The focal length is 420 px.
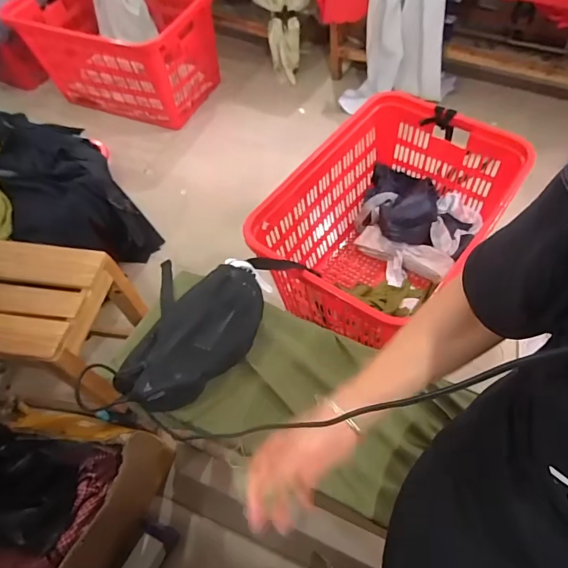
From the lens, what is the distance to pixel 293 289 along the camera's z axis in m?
1.041

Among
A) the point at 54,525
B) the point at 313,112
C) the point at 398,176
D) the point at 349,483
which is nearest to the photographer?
the point at 349,483

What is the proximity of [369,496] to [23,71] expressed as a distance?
2006 millimetres

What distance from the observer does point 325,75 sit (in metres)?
1.861

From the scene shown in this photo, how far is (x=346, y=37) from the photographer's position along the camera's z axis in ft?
5.757

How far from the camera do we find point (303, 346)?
2.162 feet

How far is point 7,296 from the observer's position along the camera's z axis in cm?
79.5

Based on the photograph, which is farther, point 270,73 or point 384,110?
point 270,73

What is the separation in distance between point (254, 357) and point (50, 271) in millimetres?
423

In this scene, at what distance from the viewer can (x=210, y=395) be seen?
643 millimetres

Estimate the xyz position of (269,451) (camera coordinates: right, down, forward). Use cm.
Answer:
(-1.4, 17.9, 43.7)

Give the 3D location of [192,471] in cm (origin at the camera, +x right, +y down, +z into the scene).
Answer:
(-21.5, 44.9, 98.7)

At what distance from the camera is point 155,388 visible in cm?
60.4

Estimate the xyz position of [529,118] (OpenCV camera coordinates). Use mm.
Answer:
(1018, -677, 1738)

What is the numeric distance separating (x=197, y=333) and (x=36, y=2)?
1648mm

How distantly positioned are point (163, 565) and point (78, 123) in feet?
5.364

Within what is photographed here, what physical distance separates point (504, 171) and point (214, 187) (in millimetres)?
954

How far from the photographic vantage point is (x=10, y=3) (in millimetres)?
1626

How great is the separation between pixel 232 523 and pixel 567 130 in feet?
6.264

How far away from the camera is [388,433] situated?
56.6cm

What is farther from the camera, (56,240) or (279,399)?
(56,240)

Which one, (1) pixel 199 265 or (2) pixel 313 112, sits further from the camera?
(2) pixel 313 112

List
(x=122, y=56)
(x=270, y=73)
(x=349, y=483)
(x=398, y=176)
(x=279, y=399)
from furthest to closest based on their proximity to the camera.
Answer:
(x=270, y=73) → (x=122, y=56) → (x=398, y=176) → (x=279, y=399) → (x=349, y=483)
